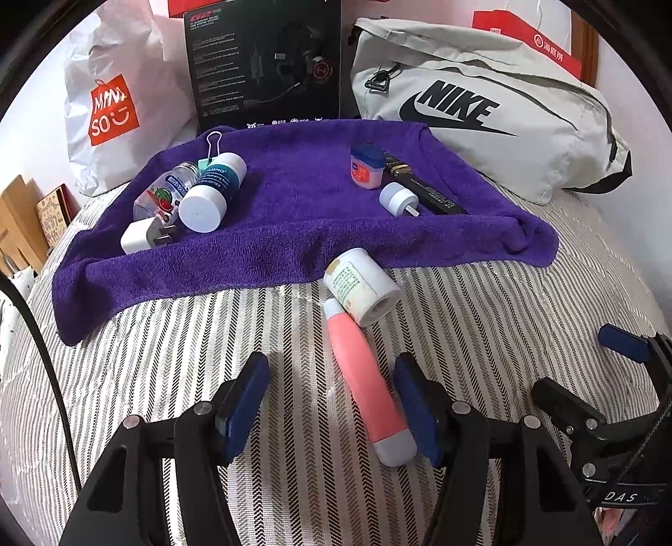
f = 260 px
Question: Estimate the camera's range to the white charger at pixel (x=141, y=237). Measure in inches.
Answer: 6 in

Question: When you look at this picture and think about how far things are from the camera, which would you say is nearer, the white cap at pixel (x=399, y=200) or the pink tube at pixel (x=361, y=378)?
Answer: the pink tube

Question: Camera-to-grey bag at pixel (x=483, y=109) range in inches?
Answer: 8 in

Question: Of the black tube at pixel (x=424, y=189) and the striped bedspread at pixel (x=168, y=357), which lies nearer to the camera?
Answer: the striped bedspread

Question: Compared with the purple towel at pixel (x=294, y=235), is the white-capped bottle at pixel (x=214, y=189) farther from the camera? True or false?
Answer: true

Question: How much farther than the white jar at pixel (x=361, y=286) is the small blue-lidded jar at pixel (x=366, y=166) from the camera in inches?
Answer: 3 in

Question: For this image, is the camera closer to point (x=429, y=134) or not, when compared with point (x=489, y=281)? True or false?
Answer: false

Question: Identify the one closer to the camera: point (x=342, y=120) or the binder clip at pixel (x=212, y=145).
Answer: the binder clip at pixel (x=212, y=145)

